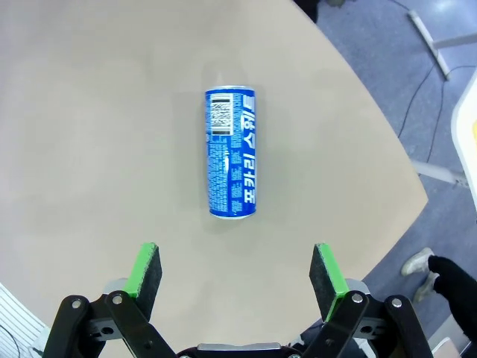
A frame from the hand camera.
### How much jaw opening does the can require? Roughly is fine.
~5 centimeters

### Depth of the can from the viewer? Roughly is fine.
~26 centimeters

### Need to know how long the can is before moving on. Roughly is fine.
~13 centimeters

